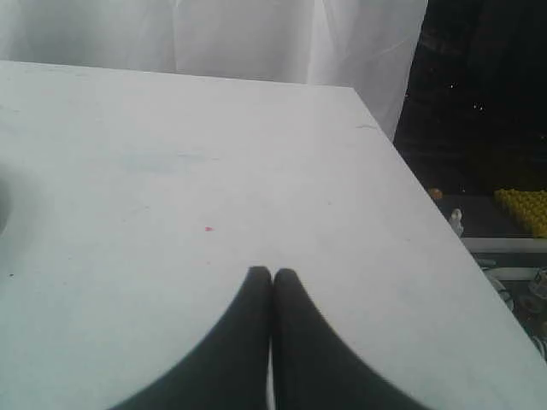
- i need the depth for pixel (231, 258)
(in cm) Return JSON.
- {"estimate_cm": 37.9}
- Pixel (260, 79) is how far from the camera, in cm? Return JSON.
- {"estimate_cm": 83.4}
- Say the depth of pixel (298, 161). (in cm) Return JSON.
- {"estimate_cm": 53.7}
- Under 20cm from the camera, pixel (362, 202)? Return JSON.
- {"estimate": false}
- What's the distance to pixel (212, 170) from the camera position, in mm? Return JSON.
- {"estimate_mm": 500}
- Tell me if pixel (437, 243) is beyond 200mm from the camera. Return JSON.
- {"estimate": true}
